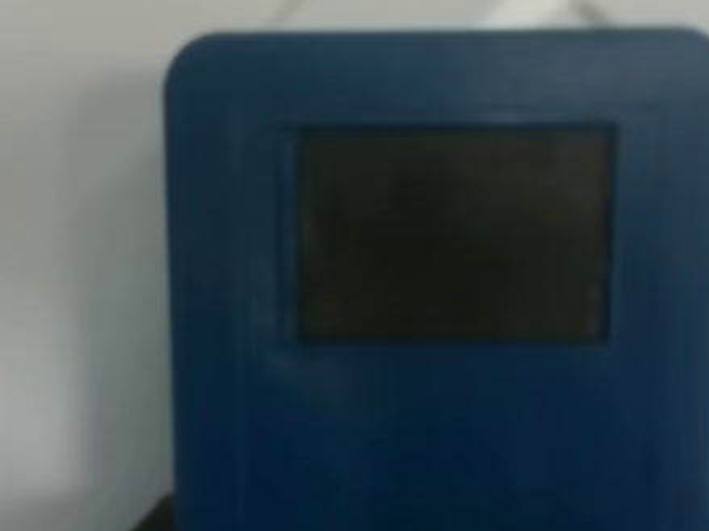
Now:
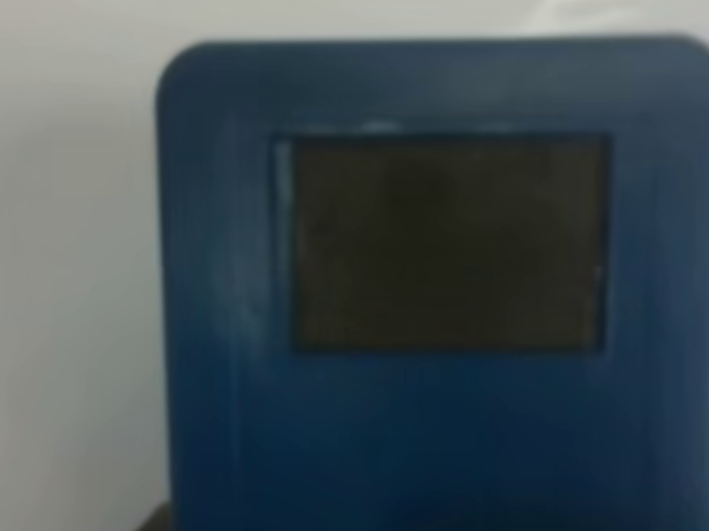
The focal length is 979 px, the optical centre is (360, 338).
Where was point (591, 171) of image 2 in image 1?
moved
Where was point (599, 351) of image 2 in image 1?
moved
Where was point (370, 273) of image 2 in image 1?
moved
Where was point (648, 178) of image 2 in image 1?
moved
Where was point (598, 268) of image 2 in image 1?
moved
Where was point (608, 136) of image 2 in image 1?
moved
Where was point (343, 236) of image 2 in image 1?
moved
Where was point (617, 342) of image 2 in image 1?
moved
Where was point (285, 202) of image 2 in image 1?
moved
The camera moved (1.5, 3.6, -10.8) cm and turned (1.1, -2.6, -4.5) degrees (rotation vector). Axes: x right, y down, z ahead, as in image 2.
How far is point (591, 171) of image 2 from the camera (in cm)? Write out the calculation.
Same point in image 1: it moved, so can't triangulate
Depth by eye ≈ 8.4 cm
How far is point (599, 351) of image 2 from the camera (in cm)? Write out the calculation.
Same point in image 1: it moved, so can't triangulate
Depth by eye ≈ 8.7 cm
